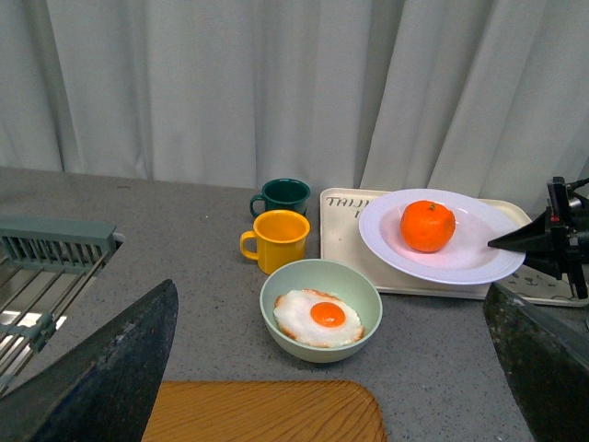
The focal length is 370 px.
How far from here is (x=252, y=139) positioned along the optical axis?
2.229 ft

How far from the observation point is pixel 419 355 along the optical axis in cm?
42.1

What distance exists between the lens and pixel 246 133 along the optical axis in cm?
67.2

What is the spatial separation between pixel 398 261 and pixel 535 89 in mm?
392

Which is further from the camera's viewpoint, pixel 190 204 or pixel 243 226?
pixel 190 204

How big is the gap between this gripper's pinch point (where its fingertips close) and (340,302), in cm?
36.2

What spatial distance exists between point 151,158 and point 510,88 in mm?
658

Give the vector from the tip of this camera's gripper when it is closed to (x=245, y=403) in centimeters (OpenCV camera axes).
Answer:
(-5.7, 15.1, 24.7)

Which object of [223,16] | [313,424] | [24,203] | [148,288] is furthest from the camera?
[24,203]

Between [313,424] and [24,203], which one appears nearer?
[313,424]

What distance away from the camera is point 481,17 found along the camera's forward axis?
0.550 m

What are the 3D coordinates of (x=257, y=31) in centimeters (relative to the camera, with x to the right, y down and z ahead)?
(-5.9, -31.1, 58.5)

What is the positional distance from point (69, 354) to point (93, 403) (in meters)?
0.011

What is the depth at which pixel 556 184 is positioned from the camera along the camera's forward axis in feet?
1.314

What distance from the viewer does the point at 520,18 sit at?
0.528 m

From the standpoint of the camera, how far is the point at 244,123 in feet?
2.172

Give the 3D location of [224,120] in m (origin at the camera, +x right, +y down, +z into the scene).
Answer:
(-0.126, -0.191, 0.661)

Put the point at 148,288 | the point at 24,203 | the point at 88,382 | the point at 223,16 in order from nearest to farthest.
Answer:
the point at 88,382 → the point at 148,288 → the point at 223,16 → the point at 24,203

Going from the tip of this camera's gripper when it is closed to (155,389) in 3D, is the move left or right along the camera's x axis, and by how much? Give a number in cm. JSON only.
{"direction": "left", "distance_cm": 4.4}

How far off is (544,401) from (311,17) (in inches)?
23.72

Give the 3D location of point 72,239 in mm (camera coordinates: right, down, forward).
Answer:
(-353, 22, 581)

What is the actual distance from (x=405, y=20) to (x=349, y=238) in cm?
33.8

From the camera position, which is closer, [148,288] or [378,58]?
[148,288]

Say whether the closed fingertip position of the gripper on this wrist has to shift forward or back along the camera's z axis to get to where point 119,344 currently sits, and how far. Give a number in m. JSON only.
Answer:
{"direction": "back", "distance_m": 0.030}

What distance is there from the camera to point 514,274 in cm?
54.9

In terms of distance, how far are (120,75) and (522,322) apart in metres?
0.718

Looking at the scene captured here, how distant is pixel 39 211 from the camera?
0.648 metres
